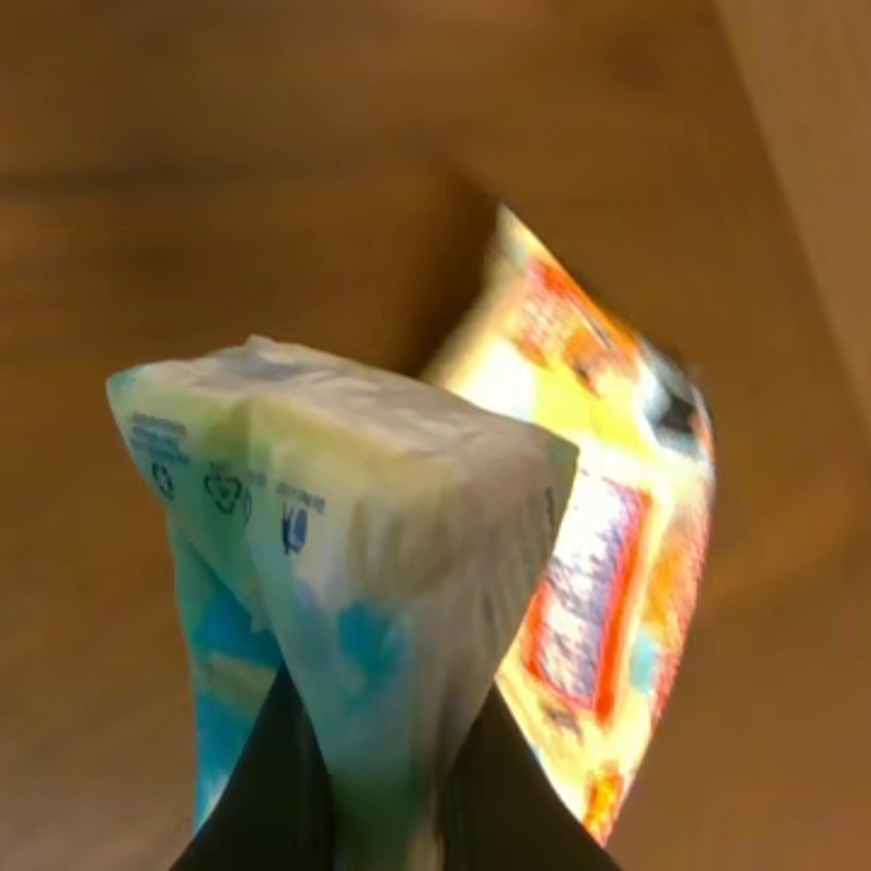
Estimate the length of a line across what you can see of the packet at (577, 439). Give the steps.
True span ≈ 17.5 cm
Endpoints: (528, 230), (648, 739)
Span in the image = √((648 - 528)² + (739 - 230)²) = 523 px
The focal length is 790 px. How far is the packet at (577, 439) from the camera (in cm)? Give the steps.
Depth = focal length × true span / span in the image = 790 × 17.5 / 523 = 26.4 cm
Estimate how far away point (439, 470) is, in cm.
7.0
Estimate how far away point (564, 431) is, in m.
0.262
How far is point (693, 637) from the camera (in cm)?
31.9
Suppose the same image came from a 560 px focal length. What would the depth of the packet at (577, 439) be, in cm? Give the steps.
Depth = focal length × true span / span in the image = 560 × 17.5 / 523 = 18.7 cm
